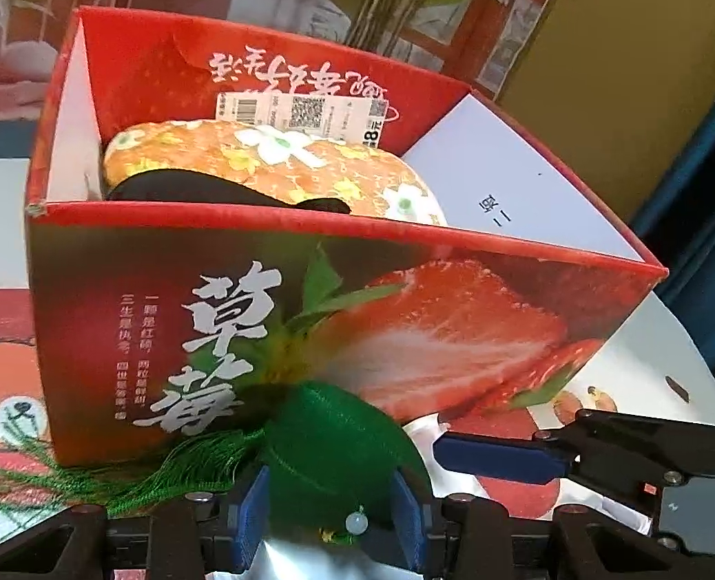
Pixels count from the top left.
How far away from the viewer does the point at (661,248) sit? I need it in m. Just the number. 0.697
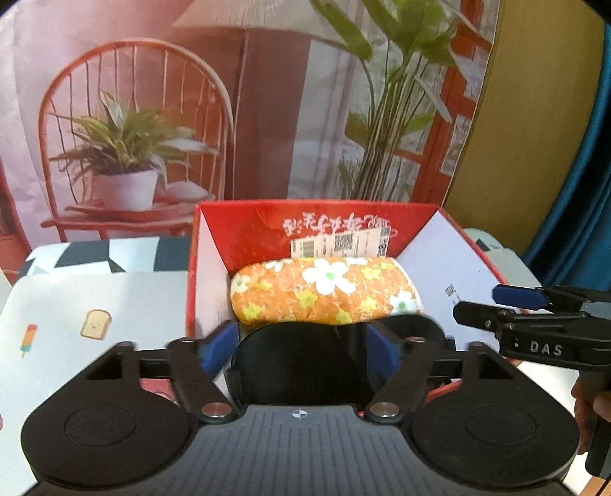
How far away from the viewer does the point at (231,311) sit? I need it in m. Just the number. 0.298
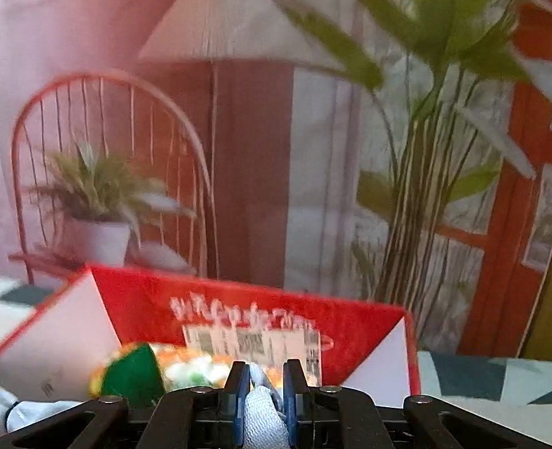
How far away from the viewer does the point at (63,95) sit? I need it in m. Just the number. 0.585
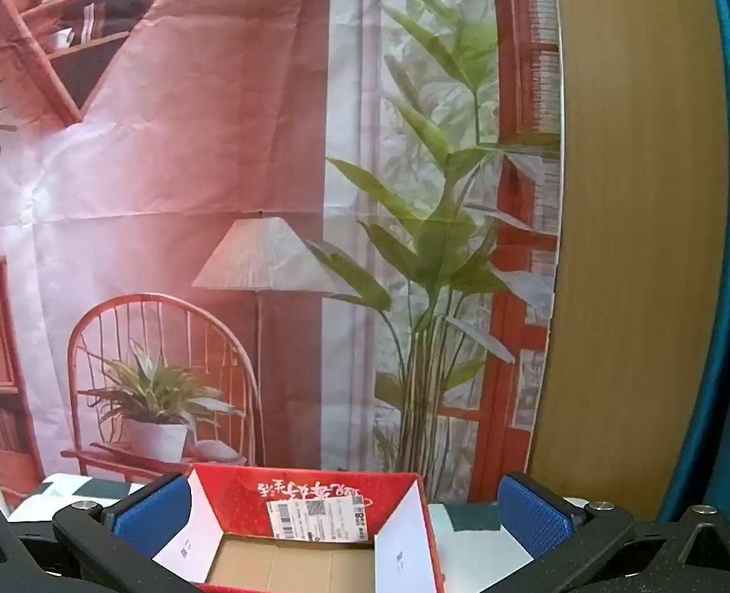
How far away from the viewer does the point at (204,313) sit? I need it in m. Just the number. 0.782
